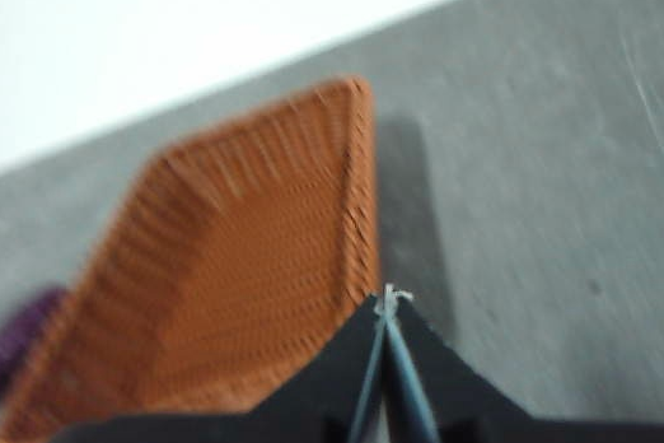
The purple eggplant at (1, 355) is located 15.1 in from the end effector's fingertips.
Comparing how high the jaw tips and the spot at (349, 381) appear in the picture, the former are higher.
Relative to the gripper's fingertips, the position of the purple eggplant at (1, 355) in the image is lower.
